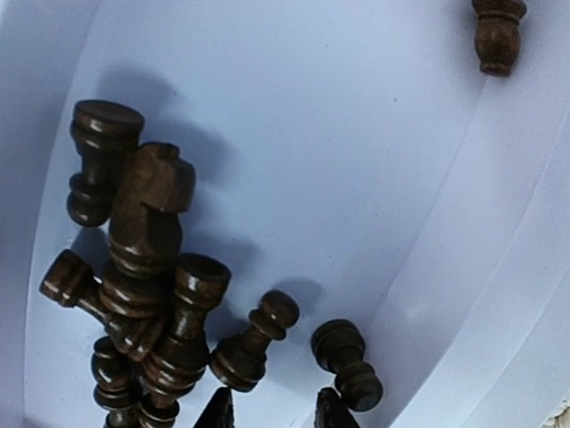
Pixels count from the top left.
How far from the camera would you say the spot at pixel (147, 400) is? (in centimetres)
9.6 centimeters.
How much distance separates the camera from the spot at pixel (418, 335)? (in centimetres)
8.8 centimeters.
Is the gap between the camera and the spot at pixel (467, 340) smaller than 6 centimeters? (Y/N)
N.
